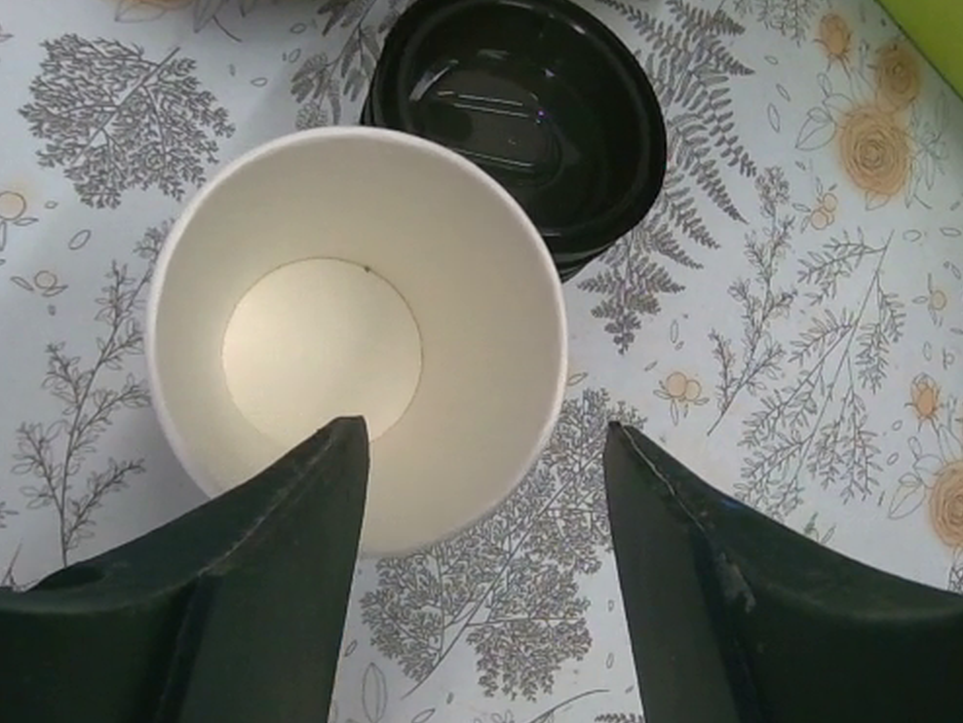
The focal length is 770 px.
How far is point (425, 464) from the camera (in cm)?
19.3
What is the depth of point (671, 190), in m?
0.317
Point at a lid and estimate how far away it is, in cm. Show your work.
Pixel: (496, 69)
Edge pixels: (405, 14), (657, 194)
Size in the image = sqrt((657 - 405)^2 + (194 - 14)^2) = 310 px
Real size ≈ 9.0 cm
Distance from the camera = focal length * real size / size in the image = 770 * 9.0 / 310 = 22.4 cm
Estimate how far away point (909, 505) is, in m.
0.349
